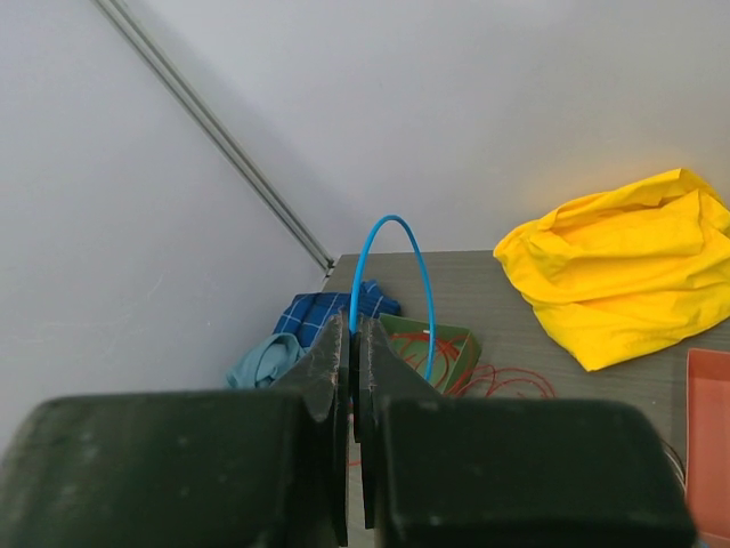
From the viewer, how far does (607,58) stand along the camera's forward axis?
0.511 m

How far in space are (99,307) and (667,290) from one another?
0.855 m

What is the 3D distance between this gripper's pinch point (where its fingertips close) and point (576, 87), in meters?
0.543

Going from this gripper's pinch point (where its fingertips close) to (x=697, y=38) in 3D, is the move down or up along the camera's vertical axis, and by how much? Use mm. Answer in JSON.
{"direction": "up", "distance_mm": 264}

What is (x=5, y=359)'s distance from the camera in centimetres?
63.9

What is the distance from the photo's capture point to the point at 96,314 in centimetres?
73.3

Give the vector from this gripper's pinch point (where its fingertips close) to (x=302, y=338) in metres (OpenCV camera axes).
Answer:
(-0.124, 0.110, 0.735)

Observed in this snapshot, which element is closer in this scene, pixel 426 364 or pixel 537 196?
pixel 537 196

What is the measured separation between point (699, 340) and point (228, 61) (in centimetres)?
82.2

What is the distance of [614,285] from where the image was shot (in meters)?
0.615

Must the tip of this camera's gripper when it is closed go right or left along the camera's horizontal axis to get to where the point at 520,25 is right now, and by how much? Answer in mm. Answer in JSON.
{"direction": "right", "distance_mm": 184}

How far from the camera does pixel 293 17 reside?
63.4cm

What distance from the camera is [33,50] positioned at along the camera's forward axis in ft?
2.168

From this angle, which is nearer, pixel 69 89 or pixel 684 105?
pixel 684 105

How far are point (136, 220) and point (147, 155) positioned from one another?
0.120 m

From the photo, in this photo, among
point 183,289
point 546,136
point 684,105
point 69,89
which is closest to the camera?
point 684,105

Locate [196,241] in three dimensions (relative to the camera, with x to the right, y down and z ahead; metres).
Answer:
(-0.333, -0.063, 0.873)

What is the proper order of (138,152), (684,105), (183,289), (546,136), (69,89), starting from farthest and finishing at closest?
(183,289), (138,152), (69,89), (546,136), (684,105)

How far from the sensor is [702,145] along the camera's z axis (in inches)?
21.50

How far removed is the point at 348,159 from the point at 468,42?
1.038ft

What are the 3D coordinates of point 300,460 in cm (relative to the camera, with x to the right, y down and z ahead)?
(-0.6, 1.8, 4.3)

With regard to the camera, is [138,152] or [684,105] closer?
[684,105]

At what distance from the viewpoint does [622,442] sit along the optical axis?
3.2cm

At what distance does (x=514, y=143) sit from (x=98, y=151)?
66.6cm

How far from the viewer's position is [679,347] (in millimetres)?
587

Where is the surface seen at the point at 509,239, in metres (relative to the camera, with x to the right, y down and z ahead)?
(0.231, -0.056, 0.722)

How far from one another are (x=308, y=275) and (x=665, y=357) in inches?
29.89
